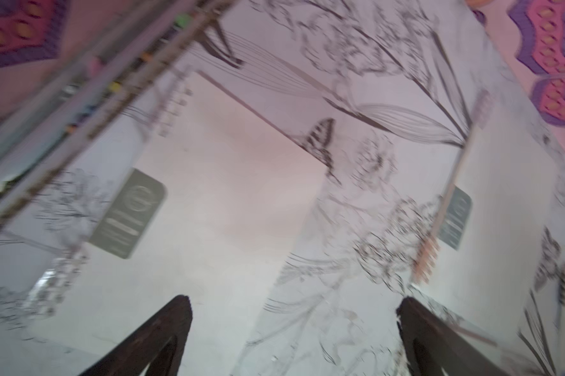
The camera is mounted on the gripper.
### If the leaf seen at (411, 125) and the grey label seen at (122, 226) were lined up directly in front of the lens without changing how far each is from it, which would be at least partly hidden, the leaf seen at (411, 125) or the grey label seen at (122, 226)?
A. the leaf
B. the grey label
A

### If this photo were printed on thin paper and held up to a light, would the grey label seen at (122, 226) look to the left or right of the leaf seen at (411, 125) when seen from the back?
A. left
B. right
B

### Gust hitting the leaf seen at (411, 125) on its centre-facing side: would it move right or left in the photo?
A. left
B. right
B

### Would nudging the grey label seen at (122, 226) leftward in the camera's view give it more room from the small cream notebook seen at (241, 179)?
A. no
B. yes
B

